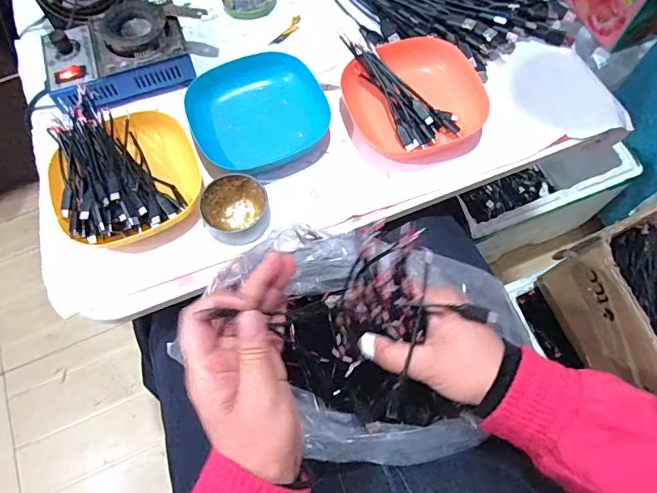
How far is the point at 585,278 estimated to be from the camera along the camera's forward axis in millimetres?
577

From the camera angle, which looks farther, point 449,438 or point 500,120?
point 500,120

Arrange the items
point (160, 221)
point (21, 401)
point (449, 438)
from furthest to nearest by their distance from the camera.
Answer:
1. point (21, 401)
2. point (160, 221)
3. point (449, 438)

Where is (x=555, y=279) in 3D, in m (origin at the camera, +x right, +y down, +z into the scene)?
(0.313, 0.046, 0.635)

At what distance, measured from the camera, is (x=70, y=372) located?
0.90 m

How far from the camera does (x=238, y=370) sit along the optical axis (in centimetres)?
29.1

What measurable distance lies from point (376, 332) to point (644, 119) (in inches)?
26.85

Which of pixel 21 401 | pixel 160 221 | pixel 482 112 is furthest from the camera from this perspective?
pixel 21 401

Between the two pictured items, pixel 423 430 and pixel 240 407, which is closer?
pixel 240 407

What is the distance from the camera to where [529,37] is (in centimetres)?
53.1

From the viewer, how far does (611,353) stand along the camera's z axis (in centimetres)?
57.1

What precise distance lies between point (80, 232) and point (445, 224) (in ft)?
1.17

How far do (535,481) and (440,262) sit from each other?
0.600 ft

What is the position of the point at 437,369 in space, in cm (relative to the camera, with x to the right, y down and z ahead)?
(7.9, 8.9, 33.2)

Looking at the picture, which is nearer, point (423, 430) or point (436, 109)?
point (423, 430)

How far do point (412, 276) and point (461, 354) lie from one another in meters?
0.07

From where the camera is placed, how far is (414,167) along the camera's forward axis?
465mm

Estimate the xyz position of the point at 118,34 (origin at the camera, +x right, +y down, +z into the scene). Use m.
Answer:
(-0.223, -0.225, 0.482)

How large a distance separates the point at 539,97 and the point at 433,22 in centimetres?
14.7

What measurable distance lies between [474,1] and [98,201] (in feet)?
1.51

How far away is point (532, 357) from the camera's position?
0.33m

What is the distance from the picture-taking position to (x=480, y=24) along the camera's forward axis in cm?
51.1

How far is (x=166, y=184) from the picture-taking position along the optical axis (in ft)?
1.52
